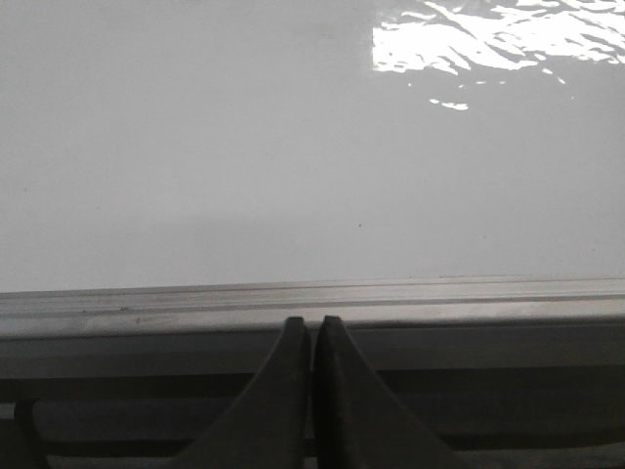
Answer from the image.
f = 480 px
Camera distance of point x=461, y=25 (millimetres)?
That's 216 mm.
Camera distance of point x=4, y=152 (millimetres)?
That's 220 mm.
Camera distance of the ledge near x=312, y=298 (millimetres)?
That's 204 mm.
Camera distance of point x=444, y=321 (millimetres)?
That's 196 mm.
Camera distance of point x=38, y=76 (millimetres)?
That's 223 mm.
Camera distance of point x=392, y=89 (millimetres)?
That's 214 mm.
